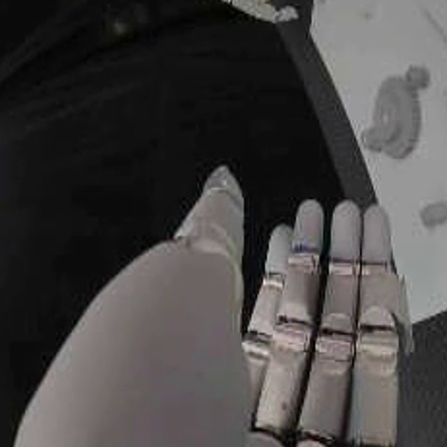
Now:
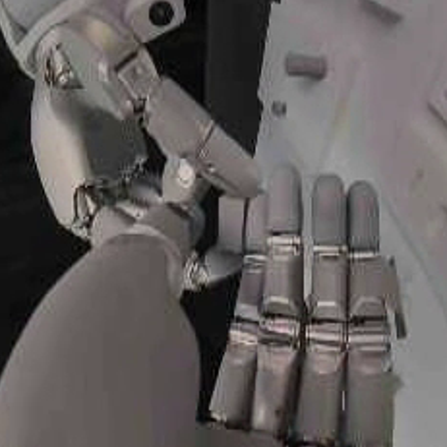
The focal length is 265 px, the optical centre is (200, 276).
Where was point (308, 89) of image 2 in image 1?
out of view
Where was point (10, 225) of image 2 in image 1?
[73, 122]
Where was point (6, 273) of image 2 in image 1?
[72, 165]
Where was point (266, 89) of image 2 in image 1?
out of view
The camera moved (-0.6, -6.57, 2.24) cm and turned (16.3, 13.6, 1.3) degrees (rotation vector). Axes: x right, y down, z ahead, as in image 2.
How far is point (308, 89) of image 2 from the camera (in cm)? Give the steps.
In image 1: out of view, so can't triangulate
Depth by eye ~ 20.9 cm
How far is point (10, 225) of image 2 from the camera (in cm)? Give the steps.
In image 1: (73, 122)
Lens distortion: too large to triangulate
Depth by eye ~ 90.1 cm
